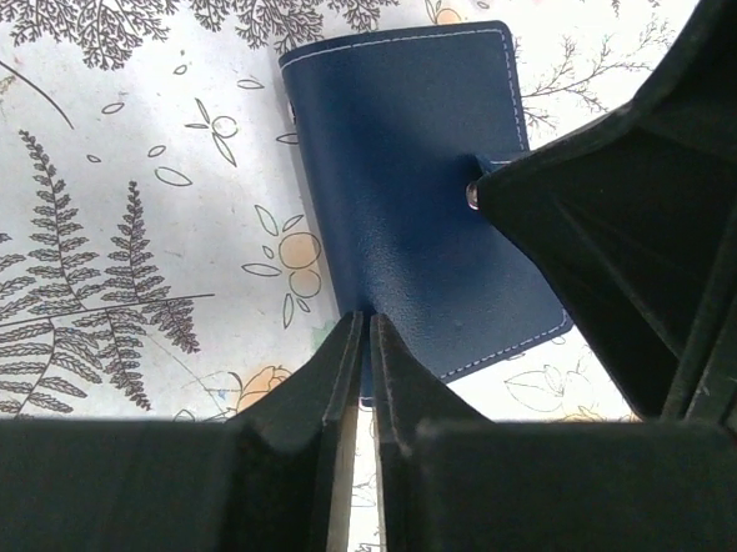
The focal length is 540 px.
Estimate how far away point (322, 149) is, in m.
0.147
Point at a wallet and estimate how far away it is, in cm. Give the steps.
Position in the image: (404, 95)
Opposite edges: (391, 30), (463, 375)
Apparent span = √((463 − 391)² + (375 − 30)²) = 352 px
Actual span ≈ 10.6 cm
Distance = focal length × actual span ÷ apparent span = 540 × 10.6 ÷ 352 = 16.3 cm
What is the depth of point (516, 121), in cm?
17.2
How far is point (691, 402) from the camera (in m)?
0.084
